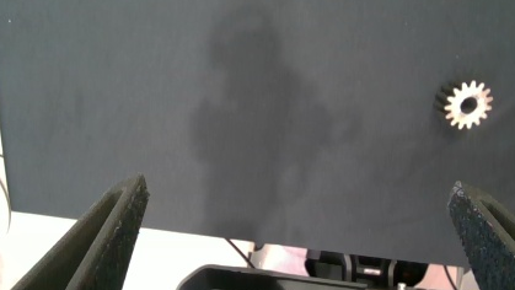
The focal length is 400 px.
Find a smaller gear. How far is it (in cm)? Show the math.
Location: (466, 98)
Opposite edges: (445, 112), (492, 97)
Apparent size = sqrt((492 - 445)^2 + (112 - 97)^2) = 49 px
Actual size: about 4.1 cm
Depth = focal length * actual size / apparent size = 400 * 4.1 / 49 = 33.5 cm
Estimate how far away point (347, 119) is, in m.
0.38
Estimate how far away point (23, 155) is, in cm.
38.9
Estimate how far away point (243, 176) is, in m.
0.40
